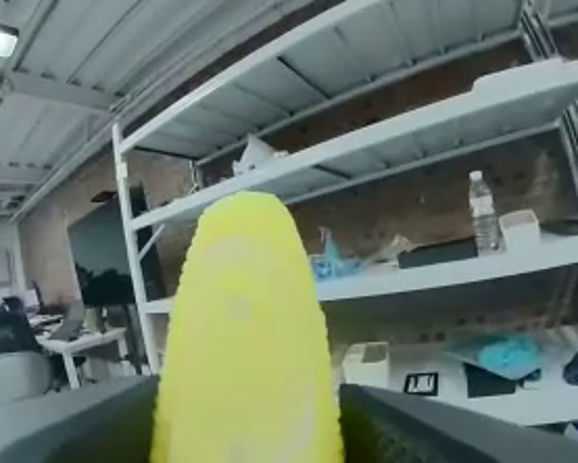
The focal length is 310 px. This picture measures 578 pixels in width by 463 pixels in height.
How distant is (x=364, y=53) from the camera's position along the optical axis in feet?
3.682

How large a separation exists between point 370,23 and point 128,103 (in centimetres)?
200.8

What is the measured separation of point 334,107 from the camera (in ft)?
4.899

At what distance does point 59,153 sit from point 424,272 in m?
4.089

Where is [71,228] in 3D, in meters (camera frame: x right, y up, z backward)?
(-1.727, 0.026, -2.167)

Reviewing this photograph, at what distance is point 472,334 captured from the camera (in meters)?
1.259

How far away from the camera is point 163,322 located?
88.03 inches

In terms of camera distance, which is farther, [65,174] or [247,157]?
[65,174]

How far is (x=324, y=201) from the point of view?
1.579 meters

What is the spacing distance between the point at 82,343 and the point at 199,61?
2.203 meters

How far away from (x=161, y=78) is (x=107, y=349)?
8.098 ft

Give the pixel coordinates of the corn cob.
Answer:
[241, 455]

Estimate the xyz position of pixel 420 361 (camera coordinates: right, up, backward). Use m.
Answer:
(0.500, -0.486, -1.105)

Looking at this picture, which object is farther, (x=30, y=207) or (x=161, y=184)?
(x=30, y=207)

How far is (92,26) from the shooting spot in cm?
160.5

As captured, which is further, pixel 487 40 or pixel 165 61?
pixel 165 61

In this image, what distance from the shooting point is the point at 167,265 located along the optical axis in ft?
7.236

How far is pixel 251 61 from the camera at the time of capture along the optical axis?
1.008 m
